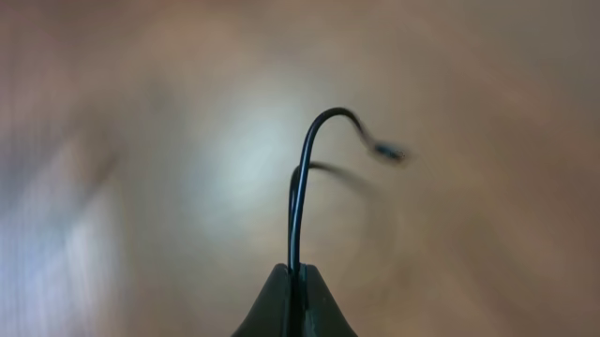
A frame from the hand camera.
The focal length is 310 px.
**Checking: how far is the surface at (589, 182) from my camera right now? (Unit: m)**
0.311 m.

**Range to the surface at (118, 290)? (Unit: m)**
0.262 m.

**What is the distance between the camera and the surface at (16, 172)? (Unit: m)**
0.320 m.

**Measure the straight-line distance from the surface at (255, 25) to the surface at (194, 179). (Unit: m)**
0.250 m.

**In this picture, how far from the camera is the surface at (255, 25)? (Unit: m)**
0.433 m.

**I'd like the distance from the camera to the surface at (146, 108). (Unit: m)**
0.361 m.

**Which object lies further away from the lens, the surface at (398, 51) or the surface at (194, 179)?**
The surface at (398, 51).

